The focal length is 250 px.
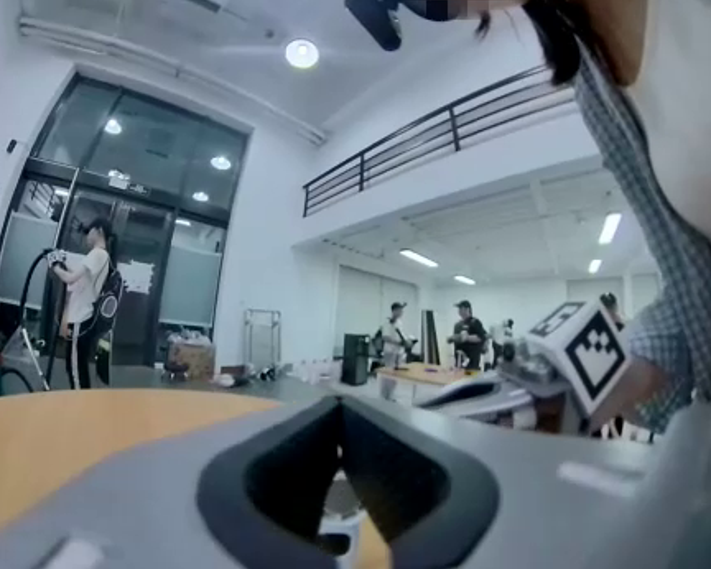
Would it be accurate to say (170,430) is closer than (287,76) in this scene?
Yes

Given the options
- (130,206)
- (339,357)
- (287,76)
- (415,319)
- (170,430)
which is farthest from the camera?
(415,319)

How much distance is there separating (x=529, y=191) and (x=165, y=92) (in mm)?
4261

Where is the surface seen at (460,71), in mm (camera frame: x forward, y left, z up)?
(2197, -1241, 2362)

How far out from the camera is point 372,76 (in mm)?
2882

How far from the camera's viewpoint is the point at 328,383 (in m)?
3.660

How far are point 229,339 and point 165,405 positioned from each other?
2.552 meters

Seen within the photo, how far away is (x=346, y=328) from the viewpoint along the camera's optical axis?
4.174 meters

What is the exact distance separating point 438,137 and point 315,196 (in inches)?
77.33

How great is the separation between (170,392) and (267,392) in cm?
201.7

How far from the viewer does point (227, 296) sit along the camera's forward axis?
2779 mm

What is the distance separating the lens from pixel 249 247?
9.920 feet

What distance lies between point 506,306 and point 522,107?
4.086 metres

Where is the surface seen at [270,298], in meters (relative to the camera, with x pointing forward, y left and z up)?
(3.181, 1.127, -0.192)

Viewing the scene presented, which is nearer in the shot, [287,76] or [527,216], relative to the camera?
[527,216]

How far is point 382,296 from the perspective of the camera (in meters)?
4.956

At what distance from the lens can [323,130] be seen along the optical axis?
375.7cm

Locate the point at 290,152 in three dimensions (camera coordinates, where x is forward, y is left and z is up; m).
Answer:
(3.518, 0.985, 2.093)

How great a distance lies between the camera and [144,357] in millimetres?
2247

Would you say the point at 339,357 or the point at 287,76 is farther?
the point at 339,357

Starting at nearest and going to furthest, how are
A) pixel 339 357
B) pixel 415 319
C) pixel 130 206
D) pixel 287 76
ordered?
pixel 130 206
pixel 287 76
pixel 339 357
pixel 415 319

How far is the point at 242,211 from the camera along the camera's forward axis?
9.757 ft

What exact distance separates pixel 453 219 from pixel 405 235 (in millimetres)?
754
